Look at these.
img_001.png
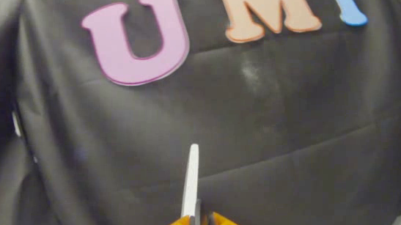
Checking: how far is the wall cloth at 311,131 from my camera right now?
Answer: Estimated at 69.8 cm.
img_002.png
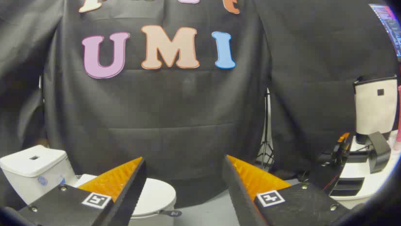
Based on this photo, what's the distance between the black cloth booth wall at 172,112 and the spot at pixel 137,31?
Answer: Straight line: 63.9 cm.
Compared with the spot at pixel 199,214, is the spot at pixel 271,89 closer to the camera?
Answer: no
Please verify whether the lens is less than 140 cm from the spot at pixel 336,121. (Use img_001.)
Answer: yes
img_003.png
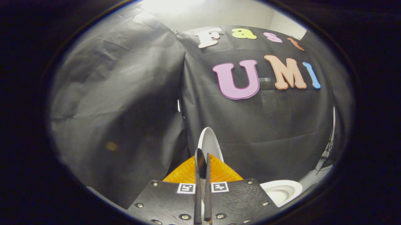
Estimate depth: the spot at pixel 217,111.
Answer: Roughly 69.9 cm from the viewpoint.
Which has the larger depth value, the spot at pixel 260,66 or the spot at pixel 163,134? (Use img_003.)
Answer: The more distant is the spot at pixel 260,66.
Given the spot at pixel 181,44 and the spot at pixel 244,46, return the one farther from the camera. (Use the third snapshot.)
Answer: The spot at pixel 181,44 is further.
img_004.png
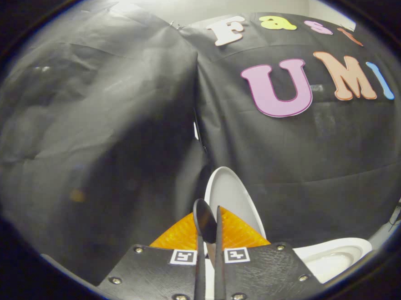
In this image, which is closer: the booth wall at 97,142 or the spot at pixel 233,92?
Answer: That would be the booth wall at 97,142.
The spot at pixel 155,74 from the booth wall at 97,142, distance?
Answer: I'd say 34.8 cm.
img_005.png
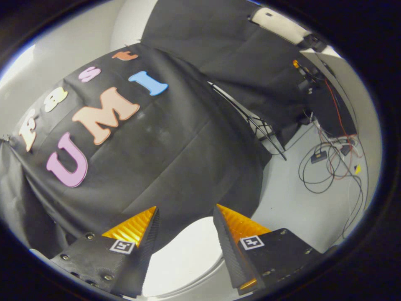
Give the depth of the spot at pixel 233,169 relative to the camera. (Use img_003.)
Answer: 64.4 cm.
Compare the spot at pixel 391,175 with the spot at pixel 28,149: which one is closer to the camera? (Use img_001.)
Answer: The nearer one is the spot at pixel 28,149.
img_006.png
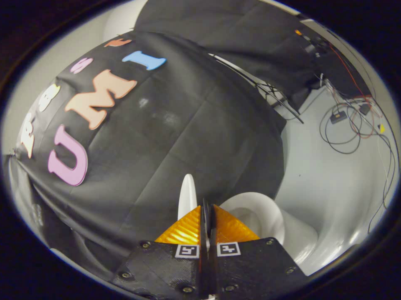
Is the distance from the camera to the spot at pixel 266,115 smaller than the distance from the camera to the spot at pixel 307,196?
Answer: no
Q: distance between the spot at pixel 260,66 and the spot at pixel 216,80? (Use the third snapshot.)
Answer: I get 36.2 cm.
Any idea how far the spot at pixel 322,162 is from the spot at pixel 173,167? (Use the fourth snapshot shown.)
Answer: Straight line: 61.9 cm.
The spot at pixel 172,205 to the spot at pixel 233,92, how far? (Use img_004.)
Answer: Around 63.6 cm, point to point.
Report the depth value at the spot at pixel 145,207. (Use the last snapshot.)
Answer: Depth: 58.3 cm.
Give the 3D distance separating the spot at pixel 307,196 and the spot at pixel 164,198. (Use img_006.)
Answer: It's about 73.2 cm.
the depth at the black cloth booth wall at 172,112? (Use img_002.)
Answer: 95.7 cm or so.
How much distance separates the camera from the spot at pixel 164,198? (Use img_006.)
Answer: That's 61.2 cm.
